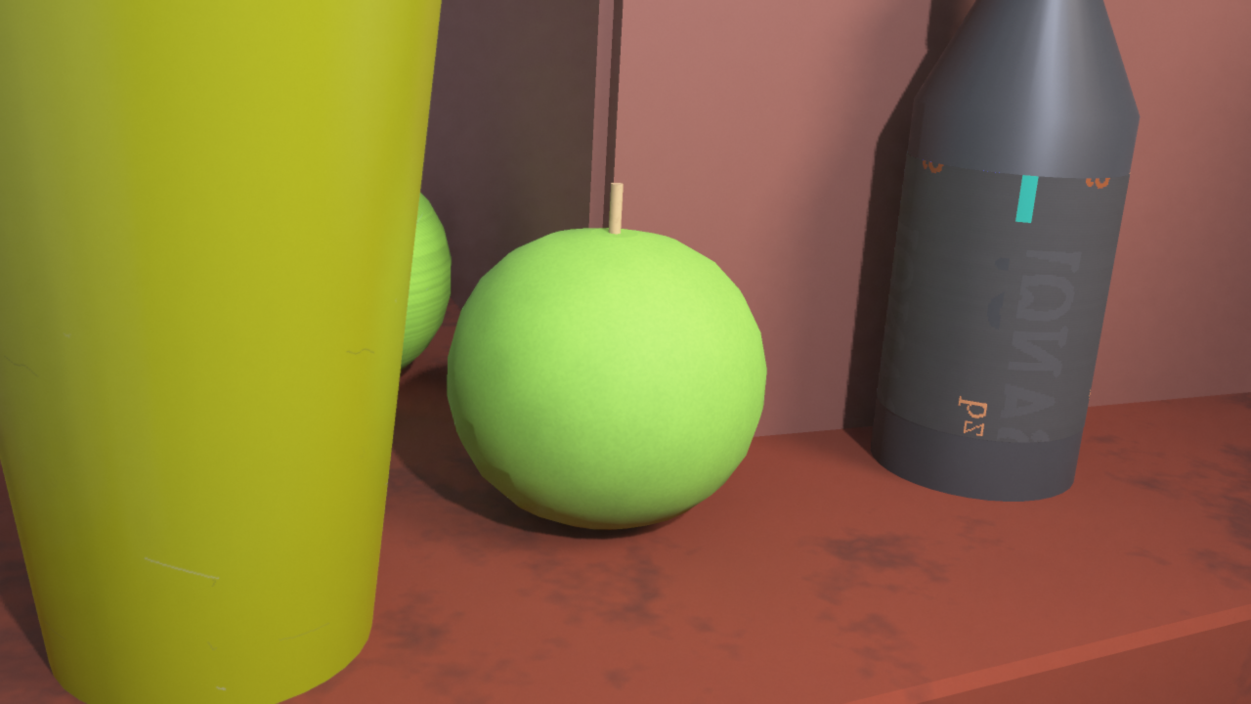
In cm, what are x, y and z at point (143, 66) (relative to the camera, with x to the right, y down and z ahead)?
(-5.8, -3.4, 14.1)

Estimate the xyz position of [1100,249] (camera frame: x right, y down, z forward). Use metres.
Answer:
(0.107, -0.023, 0.264)

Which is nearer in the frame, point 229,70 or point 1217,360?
point 229,70

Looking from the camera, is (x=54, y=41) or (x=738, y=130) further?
(x=738, y=130)

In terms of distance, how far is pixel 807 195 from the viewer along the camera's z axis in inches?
11.55

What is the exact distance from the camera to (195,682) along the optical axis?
0.177 meters

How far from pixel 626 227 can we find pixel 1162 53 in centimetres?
16.0

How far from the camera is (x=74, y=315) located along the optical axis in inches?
6.05

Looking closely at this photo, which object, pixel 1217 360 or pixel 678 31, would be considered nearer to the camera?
pixel 678 31

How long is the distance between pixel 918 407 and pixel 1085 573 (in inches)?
2.18

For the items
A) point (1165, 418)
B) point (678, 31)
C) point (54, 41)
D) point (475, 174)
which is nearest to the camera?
point (54, 41)

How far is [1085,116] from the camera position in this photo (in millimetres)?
251

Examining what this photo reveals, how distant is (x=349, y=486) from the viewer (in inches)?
7.14

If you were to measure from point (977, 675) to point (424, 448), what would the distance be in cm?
14.3

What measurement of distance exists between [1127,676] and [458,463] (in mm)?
151

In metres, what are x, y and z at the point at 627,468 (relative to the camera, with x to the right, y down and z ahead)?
(0.000, 0.022, 0.222)

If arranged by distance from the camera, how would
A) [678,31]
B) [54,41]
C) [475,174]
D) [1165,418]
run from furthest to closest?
[475,174] > [1165,418] > [678,31] > [54,41]

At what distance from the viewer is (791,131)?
286mm

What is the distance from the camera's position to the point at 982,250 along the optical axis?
0.860ft

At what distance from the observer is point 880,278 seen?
1.012 feet

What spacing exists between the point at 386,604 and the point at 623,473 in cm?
5.0

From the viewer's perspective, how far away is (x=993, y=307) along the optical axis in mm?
264
